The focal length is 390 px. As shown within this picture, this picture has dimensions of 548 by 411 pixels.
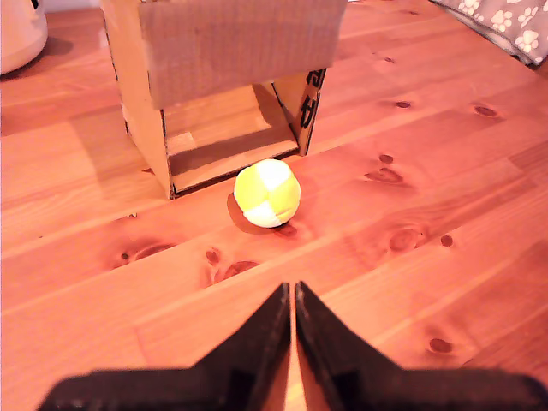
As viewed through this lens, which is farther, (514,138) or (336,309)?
(514,138)

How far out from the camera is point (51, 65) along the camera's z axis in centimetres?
45.0

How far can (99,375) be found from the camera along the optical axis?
2.17 inches

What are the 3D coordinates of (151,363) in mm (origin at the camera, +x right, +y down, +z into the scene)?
(-85, 106, 265)

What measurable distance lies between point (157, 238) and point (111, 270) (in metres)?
0.043

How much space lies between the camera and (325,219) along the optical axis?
0.357m

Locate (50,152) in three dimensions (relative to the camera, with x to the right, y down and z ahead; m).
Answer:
(-0.214, -0.053, 0.369)

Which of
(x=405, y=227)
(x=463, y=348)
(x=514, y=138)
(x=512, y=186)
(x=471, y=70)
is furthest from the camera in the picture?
(x=471, y=70)

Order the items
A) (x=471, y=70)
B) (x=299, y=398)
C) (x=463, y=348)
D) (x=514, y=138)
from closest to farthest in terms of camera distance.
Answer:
(x=299, y=398), (x=463, y=348), (x=514, y=138), (x=471, y=70)

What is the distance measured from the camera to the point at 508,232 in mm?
374

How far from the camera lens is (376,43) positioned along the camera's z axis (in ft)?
1.864

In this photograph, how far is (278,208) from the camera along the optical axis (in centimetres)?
31.7

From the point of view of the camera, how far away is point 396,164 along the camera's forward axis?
1.357ft

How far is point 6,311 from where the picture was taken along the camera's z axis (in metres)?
0.275

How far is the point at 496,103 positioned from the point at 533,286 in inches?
10.81

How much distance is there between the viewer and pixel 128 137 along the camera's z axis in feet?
1.294

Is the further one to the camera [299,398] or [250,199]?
[250,199]

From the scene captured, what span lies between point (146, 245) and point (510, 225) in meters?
0.341

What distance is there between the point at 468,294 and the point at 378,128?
21.1cm

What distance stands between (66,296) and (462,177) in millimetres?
387

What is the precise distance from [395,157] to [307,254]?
0.164 metres

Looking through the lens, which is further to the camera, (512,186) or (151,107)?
(512,186)

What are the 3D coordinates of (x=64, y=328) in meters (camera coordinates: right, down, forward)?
(-0.149, 0.084, 0.272)
